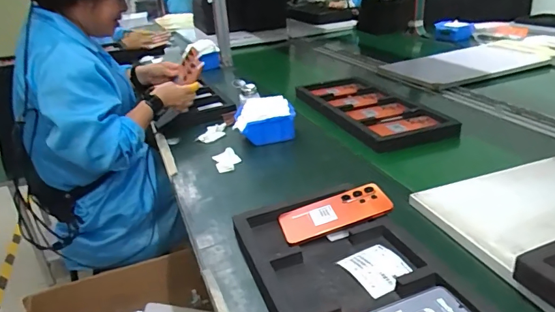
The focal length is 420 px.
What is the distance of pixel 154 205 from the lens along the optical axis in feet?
3.863

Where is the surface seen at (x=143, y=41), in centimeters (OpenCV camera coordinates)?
(-60.6, -51.5, 190.4)

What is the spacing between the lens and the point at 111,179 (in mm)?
1124

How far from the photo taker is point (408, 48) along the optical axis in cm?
201.4

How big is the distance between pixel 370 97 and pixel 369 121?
18.5 centimetres

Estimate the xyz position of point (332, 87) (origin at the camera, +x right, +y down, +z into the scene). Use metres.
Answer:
(0.173, -0.213, 1.322)

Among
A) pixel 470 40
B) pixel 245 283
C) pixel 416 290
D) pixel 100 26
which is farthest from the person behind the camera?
pixel 470 40

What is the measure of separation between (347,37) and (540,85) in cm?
111.4

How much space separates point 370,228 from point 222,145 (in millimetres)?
481

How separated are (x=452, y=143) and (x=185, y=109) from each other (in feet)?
2.227

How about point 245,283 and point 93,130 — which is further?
point 93,130

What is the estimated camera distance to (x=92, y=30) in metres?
1.044

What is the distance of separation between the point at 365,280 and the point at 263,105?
566 millimetres

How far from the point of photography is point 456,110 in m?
1.117

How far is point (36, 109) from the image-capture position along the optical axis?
36.46 inches

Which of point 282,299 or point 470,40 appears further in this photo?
point 470,40

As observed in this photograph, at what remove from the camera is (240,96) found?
1061 millimetres

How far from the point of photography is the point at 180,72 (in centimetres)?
121.4

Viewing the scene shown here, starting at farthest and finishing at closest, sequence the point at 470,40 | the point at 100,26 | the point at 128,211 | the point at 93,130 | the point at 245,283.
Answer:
the point at 470,40 > the point at 128,211 > the point at 100,26 > the point at 93,130 > the point at 245,283

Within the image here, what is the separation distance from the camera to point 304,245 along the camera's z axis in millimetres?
625

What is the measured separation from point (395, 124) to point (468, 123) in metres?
0.204

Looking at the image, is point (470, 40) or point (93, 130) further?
point (470, 40)

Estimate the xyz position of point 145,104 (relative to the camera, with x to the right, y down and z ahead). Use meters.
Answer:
(-0.328, -0.127, 1.044)
